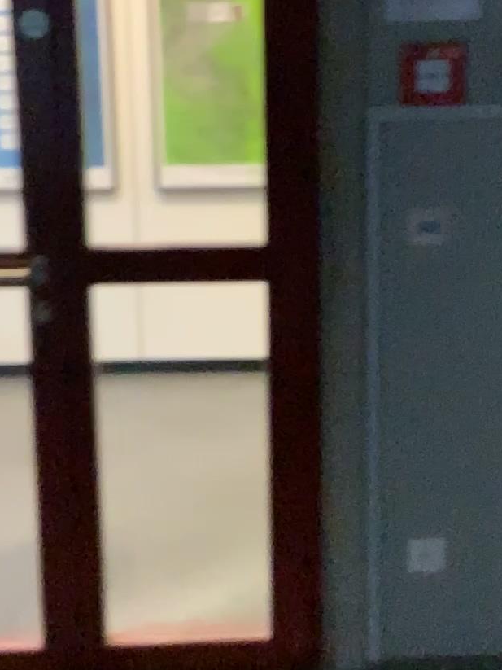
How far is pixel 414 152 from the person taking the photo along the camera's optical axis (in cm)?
295

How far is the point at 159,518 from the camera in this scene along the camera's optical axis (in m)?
4.31

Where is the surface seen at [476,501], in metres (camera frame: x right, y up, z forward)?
(0.54, -0.40, 3.16)

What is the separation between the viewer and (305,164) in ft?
9.89

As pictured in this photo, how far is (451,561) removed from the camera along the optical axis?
10.5 ft

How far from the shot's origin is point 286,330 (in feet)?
10.2

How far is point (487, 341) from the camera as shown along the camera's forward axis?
3.06 meters

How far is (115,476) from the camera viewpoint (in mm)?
4732

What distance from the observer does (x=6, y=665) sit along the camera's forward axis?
10.6 ft

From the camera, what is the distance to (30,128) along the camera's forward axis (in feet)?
9.85
